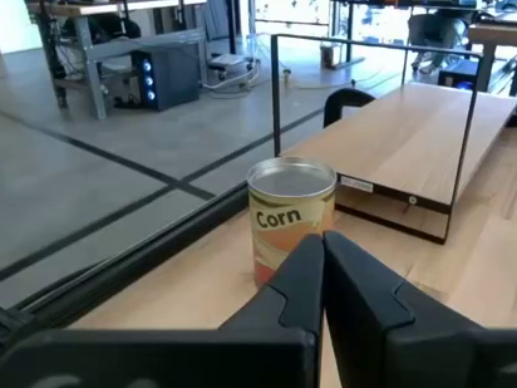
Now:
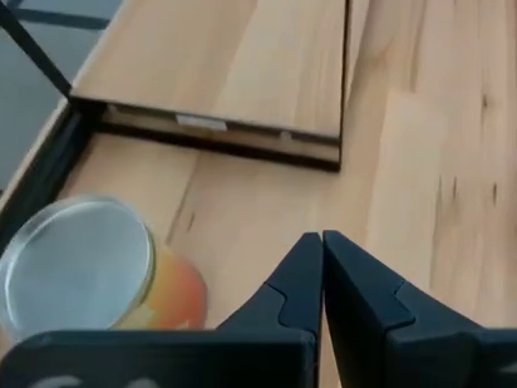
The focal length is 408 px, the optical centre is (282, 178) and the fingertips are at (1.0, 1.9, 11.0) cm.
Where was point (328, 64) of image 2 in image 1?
[447, 170]
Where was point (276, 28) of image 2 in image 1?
[416, 154]
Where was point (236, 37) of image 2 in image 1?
[389, 153]
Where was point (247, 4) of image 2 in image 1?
[400, 142]
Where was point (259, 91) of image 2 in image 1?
[399, 175]
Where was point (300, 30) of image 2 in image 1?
[432, 158]
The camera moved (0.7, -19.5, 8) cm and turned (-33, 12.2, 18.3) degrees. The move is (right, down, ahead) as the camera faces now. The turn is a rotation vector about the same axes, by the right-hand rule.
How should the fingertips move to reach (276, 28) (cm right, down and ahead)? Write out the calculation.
In image 1: (416, 154)
Lens distortion: small
With the camera's turn undone = (416, 154) rotated by (33, -12.2, -18.3) degrees = (285, -150)
Shift in y = -150 − 28 = -178 px
Pixels from centre = -150 − 178 = -328 px
Depth = (focal length × move down − pixels from centre × move ahead) ÷ shift = (408 × (-19.5) − (-328) × 8) ÷ (-178) = (-7956 − (-2624)) ÷ (-178) = -5332 ÷ (-178) = 30.0 cm
Right of the camera = (x − centre x) × depth ÷ focal length = (276 − 282) × 30.0 ÷ 408 = -0.4 cm
Down from the camera = (y − centre y) × depth ÷ focal length = (28 − 178) × 30.0 ÷ 408 = -11.0 cm
From the fingertips = (right, down, depth) − fingertips = (-0.4, -11.0, 30.0) − (1.0, 1.9, 11.0) = (-1.4, -12.9, 19.0) cm
Between the fingers? no
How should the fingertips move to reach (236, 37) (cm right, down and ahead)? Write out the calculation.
In image 1: (389, 153)
Lens distortion: small
With the camera's turn undone = (389, 153) rotated by (33, -12.2, -18.3) degrees = (254, -143)
Shift in y = -143 − 37 = -180 px
Pixels from centre = -143 − 178 = -321 px
Depth = (focal length × move down − pixels from centre × move ahead) ÷ shift = (408 × (-19.5) − (-321) × 8) ÷ (-180) = (-7956 − (-2568)) ÷ (-180) = -5388 ÷ (-180) = 29.9 cm
Right of the camera = (x − centre x) × depth ÷ focal length = (236 − 282) × 29.9 ÷ 408 = -3.4 cm
Down from the camera = (y − centre y) × depth ÷ focal length = (37 − 178) × 29.9 ÷ 408 = -10.3 cm
From the fingertips = (right, down, depth) − fingertips = (-3.4, -10.3, 29.9) − (1.0, 1.9, 11.0) = (-4.4, -12.2, 18.9) cm
Between the fingers? no
